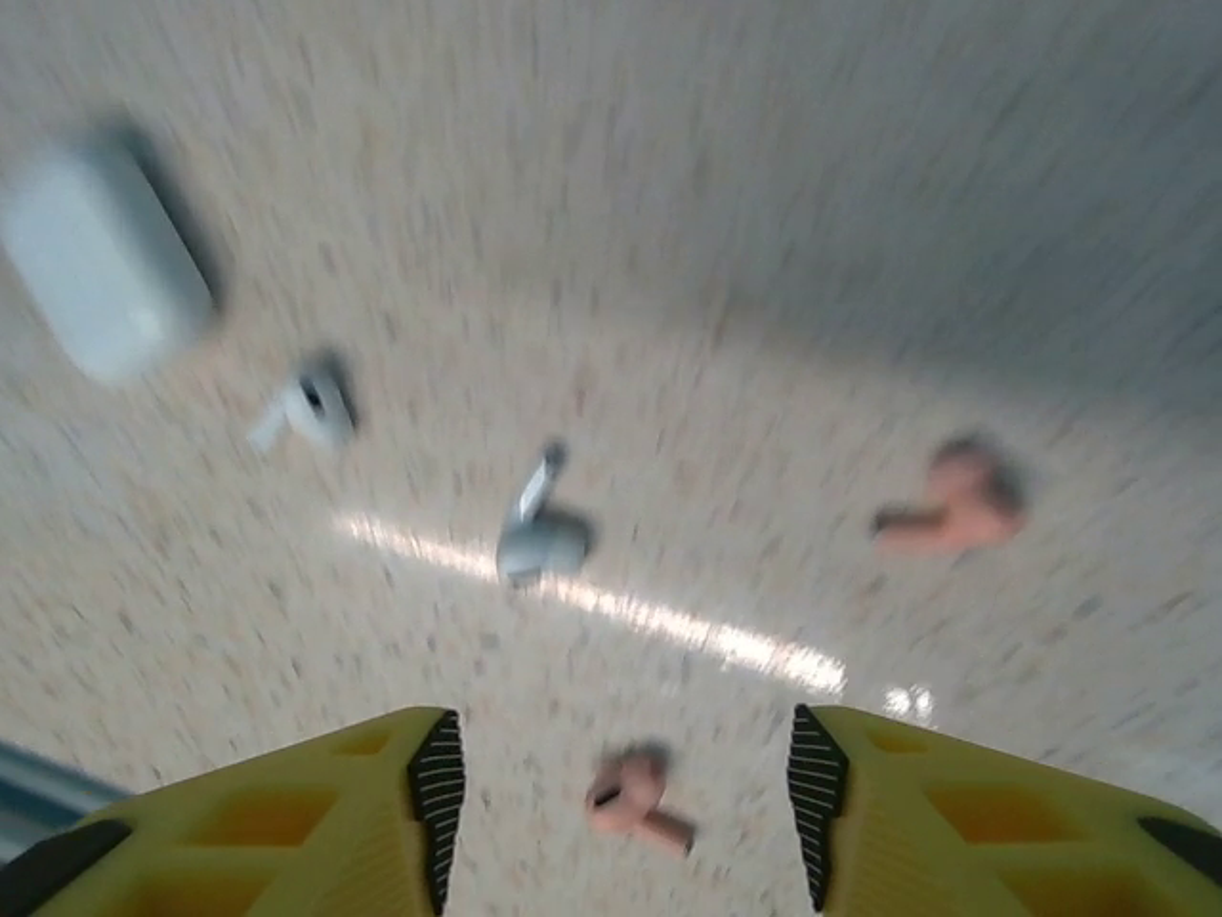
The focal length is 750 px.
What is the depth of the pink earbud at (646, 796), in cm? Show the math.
True size ≈ 2.0 cm
Opposite edges: (635, 833), (658, 760)
Apparent size = √((658 - 635)² + (833 - 760)²) = 77 px
Depth = focal length × true size / apparent size = 750 × 2.0 / 77 = 19.5 cm
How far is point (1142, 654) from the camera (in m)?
0.168
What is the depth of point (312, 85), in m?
0.184
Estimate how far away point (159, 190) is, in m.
0.200
